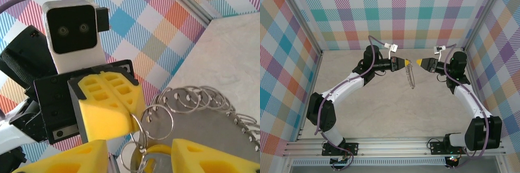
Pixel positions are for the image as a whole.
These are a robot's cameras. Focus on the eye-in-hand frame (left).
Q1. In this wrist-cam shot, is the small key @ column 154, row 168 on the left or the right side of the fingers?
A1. I'd say right.

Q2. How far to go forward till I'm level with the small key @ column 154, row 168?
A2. Roughly 1.9 cm.

